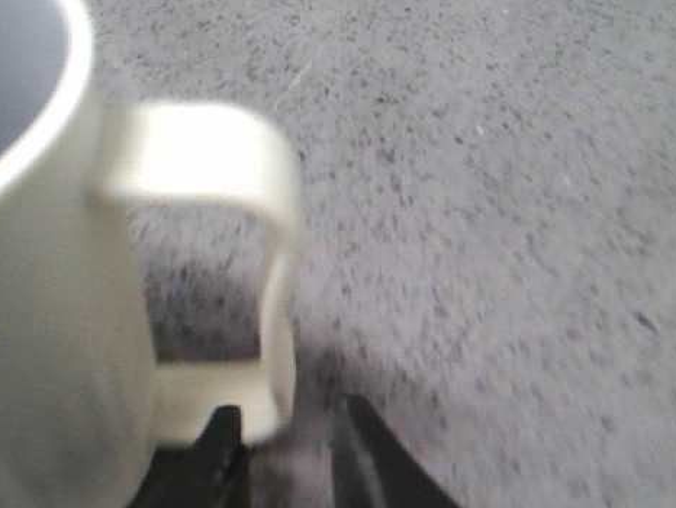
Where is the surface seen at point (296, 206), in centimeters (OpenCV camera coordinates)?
(-0.5, -0.6, 9.3)

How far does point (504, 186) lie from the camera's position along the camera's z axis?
214mm

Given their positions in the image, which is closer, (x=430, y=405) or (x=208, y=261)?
(x=430, y=405)

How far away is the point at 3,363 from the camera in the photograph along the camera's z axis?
79mm

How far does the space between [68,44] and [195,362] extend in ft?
0.32

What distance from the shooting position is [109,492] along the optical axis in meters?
0.13

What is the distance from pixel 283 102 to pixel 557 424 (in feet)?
0.43

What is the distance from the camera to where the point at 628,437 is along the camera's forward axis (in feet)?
0.53

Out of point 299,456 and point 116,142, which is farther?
point 299,456

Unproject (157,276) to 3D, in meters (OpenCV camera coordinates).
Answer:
(-0.047, 0.006, 0.181)

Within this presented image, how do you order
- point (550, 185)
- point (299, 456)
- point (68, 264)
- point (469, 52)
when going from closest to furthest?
point (68, 264) < point (299, 456) < point (550, 185) < point (469, 52)

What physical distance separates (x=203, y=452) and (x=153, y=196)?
34 mm

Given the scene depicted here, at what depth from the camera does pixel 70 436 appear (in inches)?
3.99

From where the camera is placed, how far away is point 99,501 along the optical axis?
4.89 inches

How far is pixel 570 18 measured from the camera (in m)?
0.28

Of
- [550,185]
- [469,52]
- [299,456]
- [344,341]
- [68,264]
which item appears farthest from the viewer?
[469,52]

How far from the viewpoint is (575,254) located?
0.20 metres

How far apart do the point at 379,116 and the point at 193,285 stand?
8.8 centimetres

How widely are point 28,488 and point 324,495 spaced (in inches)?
2.57

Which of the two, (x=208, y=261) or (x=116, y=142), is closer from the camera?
(x=116, y=142)

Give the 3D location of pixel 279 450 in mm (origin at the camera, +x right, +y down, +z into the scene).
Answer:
(-13, 43, 154)

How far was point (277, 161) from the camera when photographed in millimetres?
92

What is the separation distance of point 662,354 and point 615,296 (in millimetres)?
18
